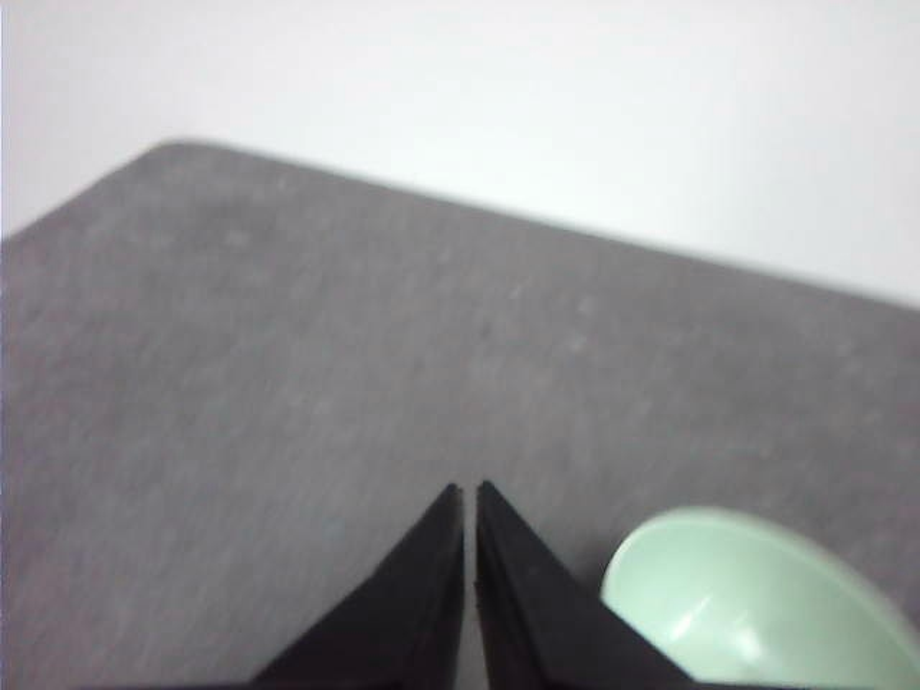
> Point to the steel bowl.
no steel bowl visible
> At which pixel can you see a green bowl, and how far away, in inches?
(755,604), 11.9 in
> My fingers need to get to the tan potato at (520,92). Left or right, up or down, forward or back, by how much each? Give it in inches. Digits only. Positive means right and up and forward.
not in view
